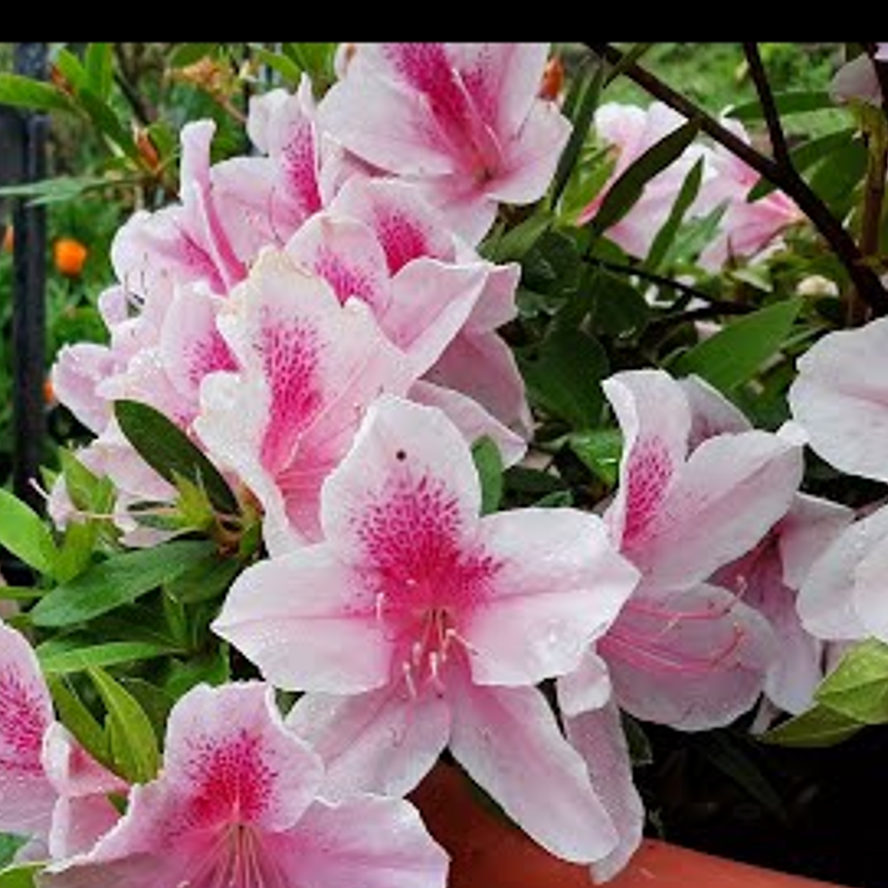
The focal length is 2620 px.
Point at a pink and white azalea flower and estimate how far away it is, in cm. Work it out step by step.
Pixel: (676, 594)
Opposite edges: (611, 876), (709, 391)
Size in the image = sqrt((709 - 611)^2 + (876 - 391)^2) = 495 px
Physical size ≈ 9.1 cm
Distance from the camera = focal length * physical size / size in the image = 2620 * 9.1 / 495 = 48.2 cm
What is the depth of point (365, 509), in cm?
45.0
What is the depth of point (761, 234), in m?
0.721
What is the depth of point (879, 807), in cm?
59.2
